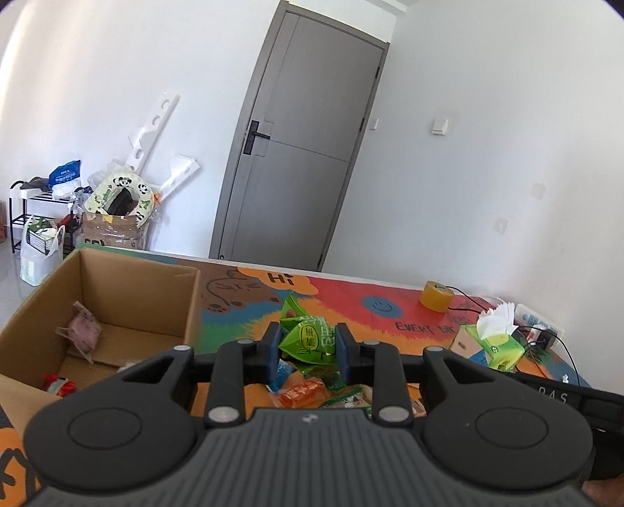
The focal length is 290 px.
Camera distance of the power strip @ (538,323), in centimetres?
Approximately 62.9 centimetres.
The pink packet @ (84,331) is how far from the camera, in centimetres?
Approximately 22.5 centimetres.
Give me the depth of the orange packet @ (300,392). (Unit: centimetres)
Approximately 28.1 centimetres.
Measured from the camera, is the open cardboard box @ (101,307) farther than the grey door @ (300,163)?
No.
Now determine: the spot at (425,150) or the colourful table mat @ (351,307), which is farther from the camera?
The spot at (425,150).
